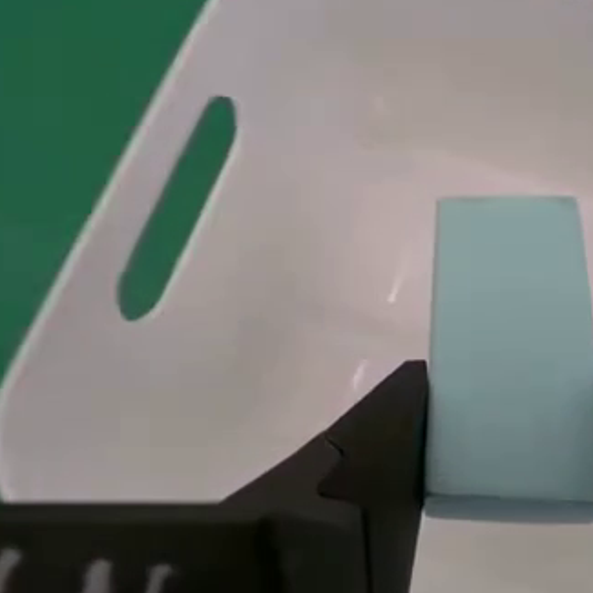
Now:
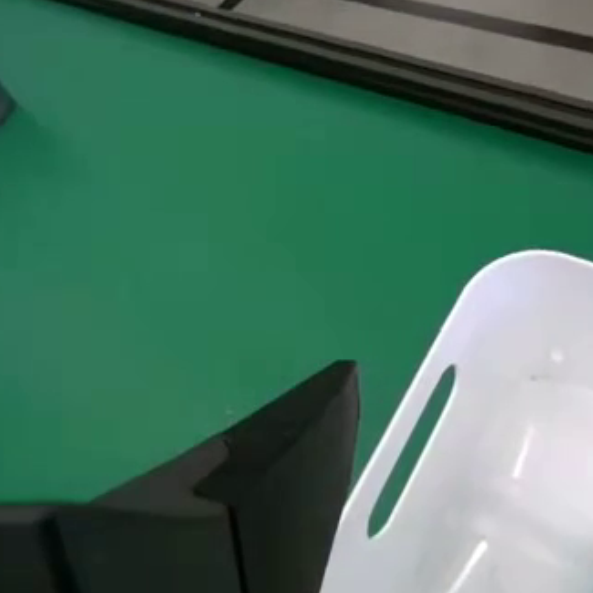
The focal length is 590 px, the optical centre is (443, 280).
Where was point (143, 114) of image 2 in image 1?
out of view
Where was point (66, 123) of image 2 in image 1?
out of view
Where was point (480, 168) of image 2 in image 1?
out of view
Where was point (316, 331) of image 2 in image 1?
[84, 108]
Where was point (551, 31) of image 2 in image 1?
out of view
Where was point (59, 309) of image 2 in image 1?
out of view
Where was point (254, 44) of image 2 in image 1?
out of view
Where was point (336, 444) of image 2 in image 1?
on the gripper
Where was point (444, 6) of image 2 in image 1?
out of view
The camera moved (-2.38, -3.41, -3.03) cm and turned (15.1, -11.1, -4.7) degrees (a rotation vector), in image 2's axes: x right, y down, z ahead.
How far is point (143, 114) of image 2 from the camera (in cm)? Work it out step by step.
Same point in image 1: out of view, so can't triangulate
Estimated depth ≈ 37.4 cm
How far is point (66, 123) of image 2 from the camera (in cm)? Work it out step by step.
Same point in image 1: out of view, so can't triangulate
Estimated depth ≈ 38.0 cm
